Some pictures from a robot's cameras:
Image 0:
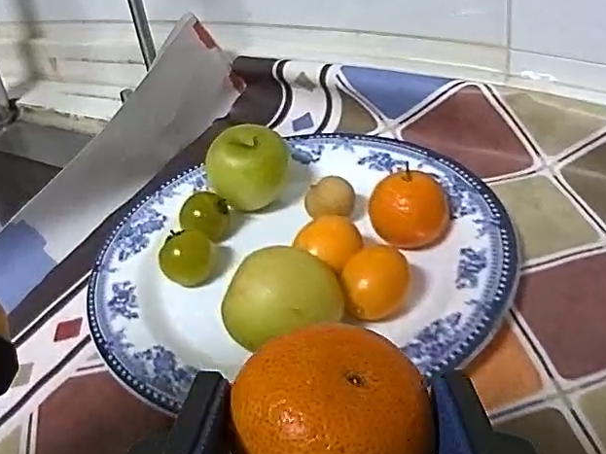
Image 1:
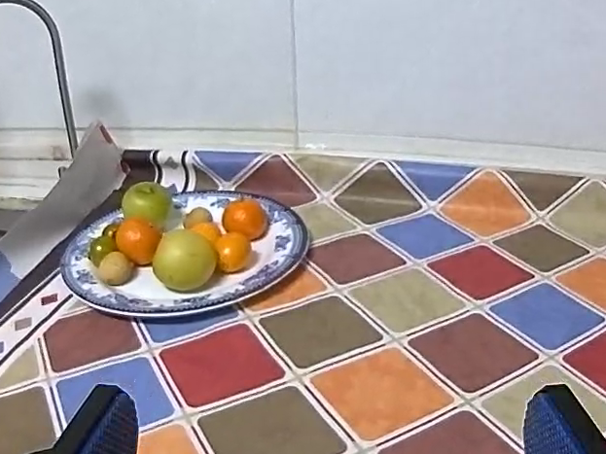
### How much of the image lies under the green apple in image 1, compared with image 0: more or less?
Less

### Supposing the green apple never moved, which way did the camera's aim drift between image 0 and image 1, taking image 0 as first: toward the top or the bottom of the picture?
The top

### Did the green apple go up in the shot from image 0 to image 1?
No

